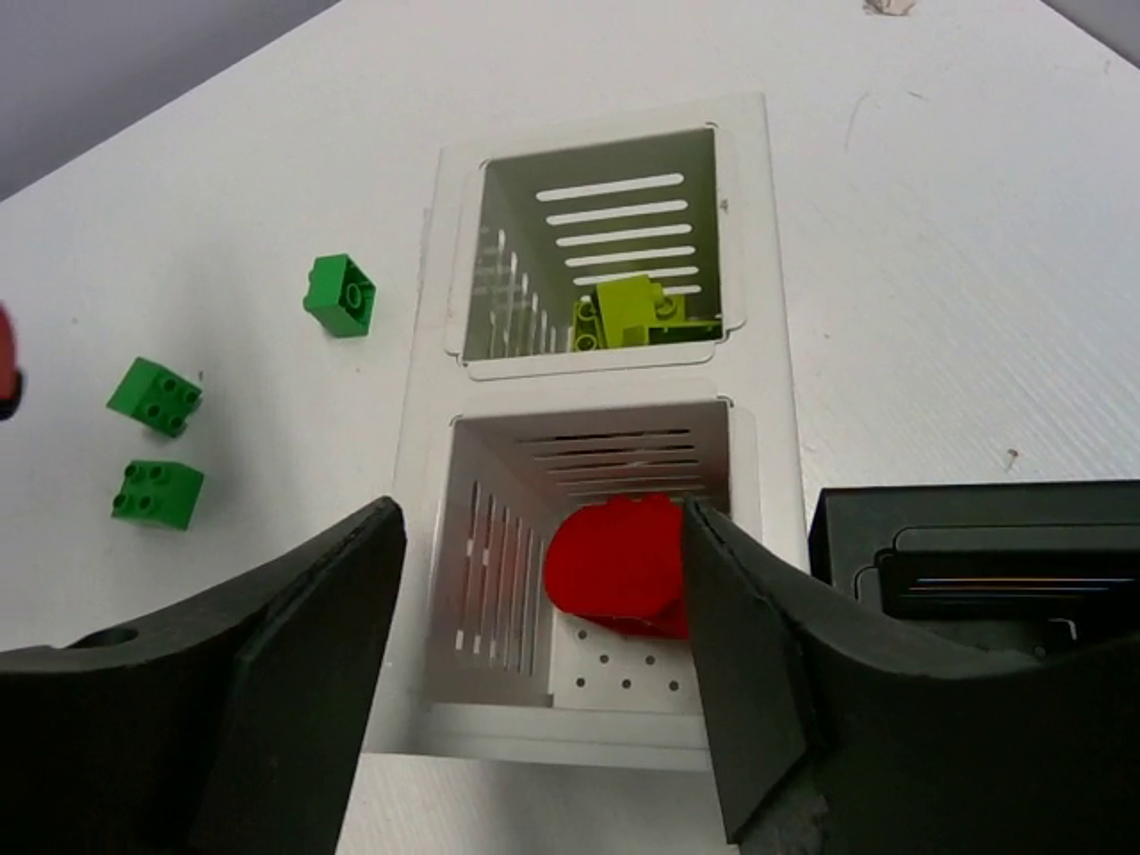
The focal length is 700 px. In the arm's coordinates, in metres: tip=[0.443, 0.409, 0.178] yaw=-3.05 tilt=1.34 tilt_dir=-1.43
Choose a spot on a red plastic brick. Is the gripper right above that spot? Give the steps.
Red plastic brick: at (615, 569)
Spot straight below the gripper: (609, 602)
Offset right in the image: about 0.002 m
Offset up in the image: about 0.011 m
Image right, in the arm's axes = (cos(yaw), sin(yaw)) = (cos(-3.05), sin(-3.05)) = (-0.996, -0.091)
Image up, in the arm's axes = (-sin(yaw), cos(yaw)) = (0.091, -0.996)
Move = offset right * image right + offset up * image up = 0.002 * (-0.996, -0.091) + 0.011 * (0.091, -0.996) = (-0.001, -0.011) m
New position = tip + move = (0.443, 0.409) + (-0.001, -0.011) = (0.442, 0.398) m
Distance to move = sqrt((-0.001)^2 + (-0.011)^2) = 0.011 m
Lined up (within 0.02 m)? 0.011 < 0.02, so yes
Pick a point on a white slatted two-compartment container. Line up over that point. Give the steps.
White slatted two-compartment container: at (597, 387)
Spot straight below the gripper: (609, 602)
Offset right in the image: about 0.009 m
Offset up in the image: about 0.042 m
Image right, in the arm's axes = (cos(yaw), sin(yaw)) = (cos(-3.05), sin(-3.05)) = (-0.996, -0.091)
Image up, in the arm's axes = (-sin(yaw), cos(yaw)) = (0.091, -0.996)
Move = offset right * image right + offset up * image up = 0.009 * (-0.996, -0.091) + 0.042 * (0.091, -0.996) = (-0.005, -0.043) m
New position = tip + move = (0.443, 0.409) + (-0.005, -0.043) = (0.438, 0.366) m
Distance to move = sqrt((-0.005)^2 + (-0.043)^2) = 0.043 m
Lined up before the move (within 0.02 m)? 0.043 >= 0.02, so no
